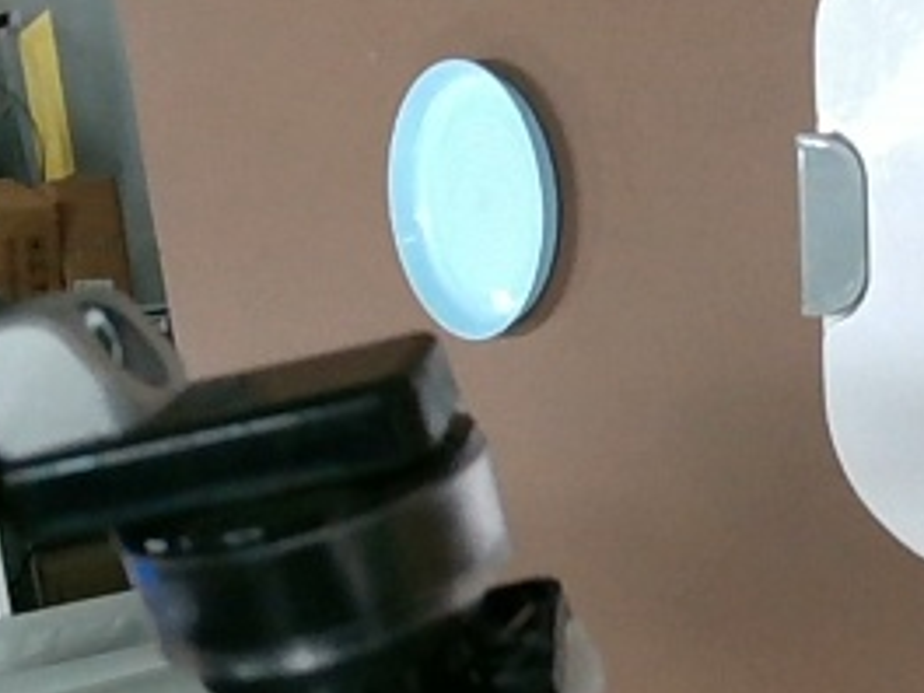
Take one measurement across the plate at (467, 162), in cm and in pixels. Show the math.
True size: about 18.1 cm
Opposite edges: (474, 64), (474, 337)
Size in pixels = 337 - 64 = 273 px
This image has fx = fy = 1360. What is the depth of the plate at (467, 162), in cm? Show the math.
Distance from the camera = focal length * true size / size in pixels = 1360 * 18.1 / 273 = 90.2 cm
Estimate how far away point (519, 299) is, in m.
0.875
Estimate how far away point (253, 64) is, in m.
1.150
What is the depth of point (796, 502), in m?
0.729
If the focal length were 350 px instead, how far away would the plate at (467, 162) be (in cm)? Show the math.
Distance from the camera = focal length * true size / size in pixels = 350 * 18.1 / 273 = 23.2 cm
